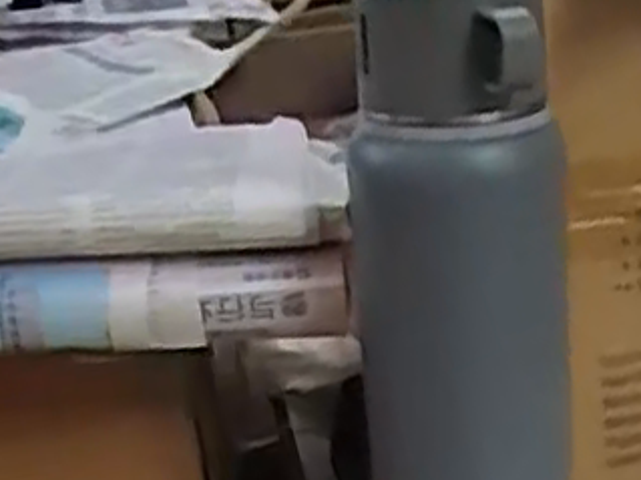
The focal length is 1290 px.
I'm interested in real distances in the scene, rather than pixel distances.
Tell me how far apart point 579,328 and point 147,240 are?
191 mm

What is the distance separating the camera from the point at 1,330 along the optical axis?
1.715 feet

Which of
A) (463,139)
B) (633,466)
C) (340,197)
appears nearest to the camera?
(463,139)

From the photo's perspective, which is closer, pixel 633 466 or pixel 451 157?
pixel 451 157

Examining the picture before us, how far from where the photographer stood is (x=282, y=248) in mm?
530

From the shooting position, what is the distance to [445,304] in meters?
0.48

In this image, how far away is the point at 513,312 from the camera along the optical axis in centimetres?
47.4

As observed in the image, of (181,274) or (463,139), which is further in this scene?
(181,274)

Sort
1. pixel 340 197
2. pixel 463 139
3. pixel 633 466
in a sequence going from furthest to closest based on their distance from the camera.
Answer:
pixel 633 466
pixel 340 197
pixel 463 139

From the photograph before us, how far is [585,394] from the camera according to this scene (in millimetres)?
573

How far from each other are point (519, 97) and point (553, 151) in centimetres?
2.3

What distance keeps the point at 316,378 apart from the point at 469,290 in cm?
32.4

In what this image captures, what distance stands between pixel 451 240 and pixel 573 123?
0.12 meters

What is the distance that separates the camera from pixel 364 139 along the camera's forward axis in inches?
18.88

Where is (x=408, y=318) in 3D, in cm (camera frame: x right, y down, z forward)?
(3.5, 3.1, 50.8)

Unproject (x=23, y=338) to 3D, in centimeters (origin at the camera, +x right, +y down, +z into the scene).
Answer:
(-11.9, 4.0, 53.5)

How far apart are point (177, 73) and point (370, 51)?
1.877 ft

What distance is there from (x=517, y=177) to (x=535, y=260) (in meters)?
0.03

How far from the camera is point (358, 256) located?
0.52 meters

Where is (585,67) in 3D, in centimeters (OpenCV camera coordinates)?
(11.1, -7.2, 53.3)

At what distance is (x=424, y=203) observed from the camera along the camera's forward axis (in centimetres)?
46.7

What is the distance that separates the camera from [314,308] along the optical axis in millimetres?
529

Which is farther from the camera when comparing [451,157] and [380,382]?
[380,382]
